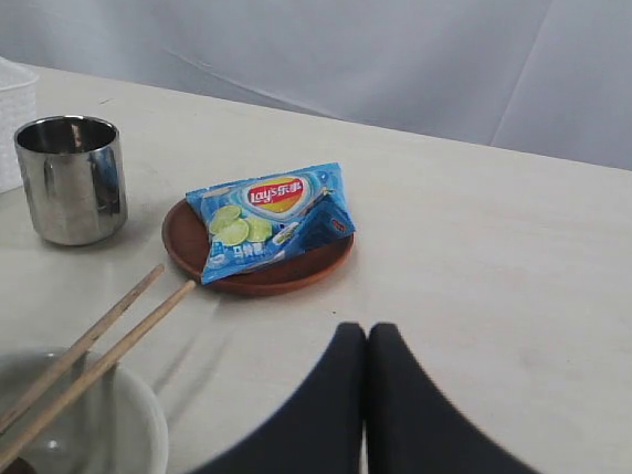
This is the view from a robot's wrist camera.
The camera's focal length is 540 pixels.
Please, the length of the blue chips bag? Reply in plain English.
I make the blue chips bag about 4.1 in.
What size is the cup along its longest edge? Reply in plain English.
About 3.9 in.
